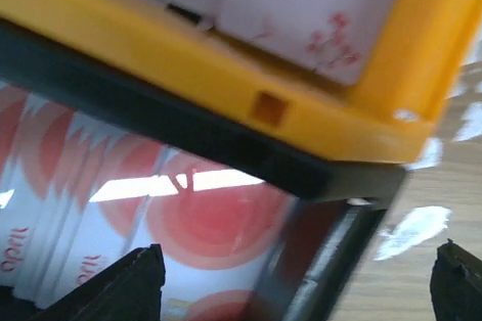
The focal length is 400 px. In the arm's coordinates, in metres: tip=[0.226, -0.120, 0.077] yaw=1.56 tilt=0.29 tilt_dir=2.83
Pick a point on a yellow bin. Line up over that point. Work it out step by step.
Yellow bin: at (306, 120)
Going straight down, the gripper lands at: (281, 185)
Offset right in the image ≈ 0.002 m
Offset up in the image ≈ 0.037 m
Image right, in the arm's axes = (cos(yaw), sin(yaw)) = (cos(1.56), sin(1.56)) = (0.011, 1.000)
Image up, in the arm's axes = (-sin(yaw), cos(yaw)) = (-1.000, 0.011)
Move = offset right × image right + offset up × image up = 0.002 × (0.011, 1.000) + 0.037 × (-1.000, 0.011) = (-0.037, 0.002) m
Target = tip + move = (0.226, -0.120) + (-0.037, 0.002) = (0.189, -0.118) m
Distance to move = √((-0.037)² + 0.002²) = 0.037 m
Lined up to begin with (within 0.02 m)? 0.037 ≥ 0.02, so no
